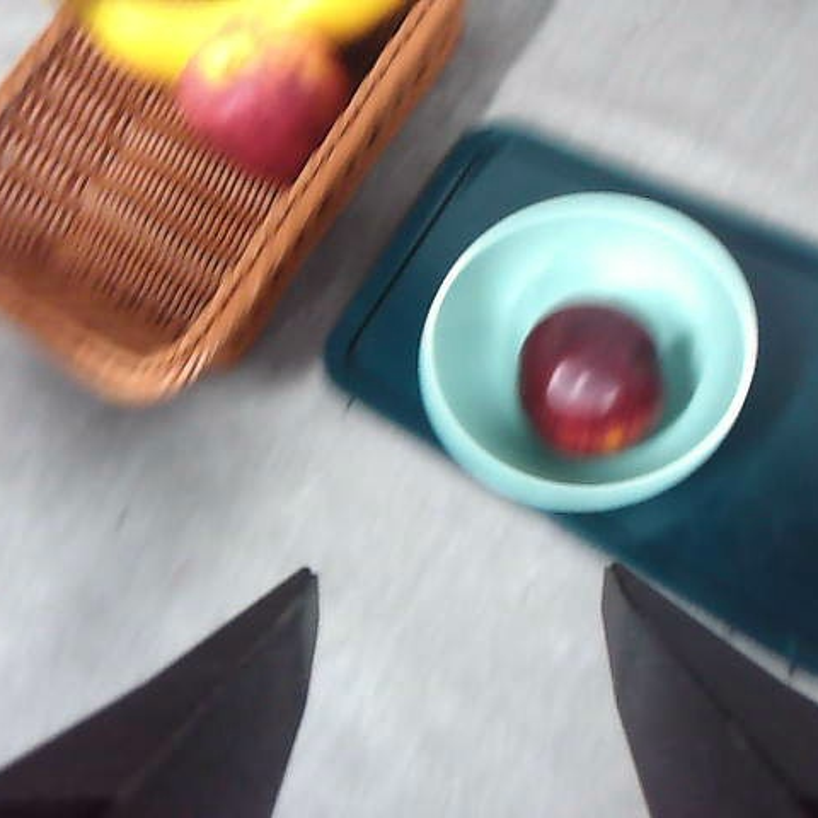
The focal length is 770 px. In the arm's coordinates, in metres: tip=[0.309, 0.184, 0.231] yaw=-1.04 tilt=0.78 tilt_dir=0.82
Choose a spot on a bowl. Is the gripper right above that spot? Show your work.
Bowl: pixel (479, 341)
Going straight down, the gripper lands at: (594, 660)
Offset right in the picture ≈ -0.037 m
Offset up in the picture ≈ 0.125 m
Picture right, in the arm's axes = (cos(yaw), sin(yaw)) = (cos(-1.04), sin(-1.04)) = (0.506, -0.862)
Picture up, in the arm's axes = (-sin(yaw), cos(yaw)) = (0.862, 0.506)
Move = offset right × picture right + offset up × picture up = -0.037 × (0.506, -0.862) + 0.125 × (0.862, 0.506) = (0.089, 0.095) m
New position = tip + move = (0.309, 0.184) + (0.089, 0.095) = (0.398, 0.279) m
Length of the move = √(0.089² + 0.095²) = 0.130 m
Lined up (within 0.02 m)? 0.130 ≥ 0.02, so no
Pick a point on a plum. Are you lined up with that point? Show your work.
Plum: pixel (587, 380)
Going straight down, the gripper lands at: (594, 660)
Offset right in the picture ≈ 0.009 m
Offset up in the picture ≈ 0.094 m
Picture right, in the arm's axes = (cos(yaw), sin(yaw)) = (cos(-1.04), sin(-1.04)) = (0.506, -0.862)
Picture up, in the arm's axes = (-sin(yaw), cos(yaw)) = (0.862, 0.506)
Move = offset right × picture right + offset up × picture up = 0.009 × (0.506, -0.862) + 0.094 × (0.862, 0.506) = (0.086, 0.040) m
New position = tip + move = (0.309, 0.184) + (0.086, 0.040) = (0.395, 0.224) m
Length of the move = √(0.086² + 0.040²) = 0.095 m
Lined up (within 0.02 m)? 0.095 ≥ 0.02, so no
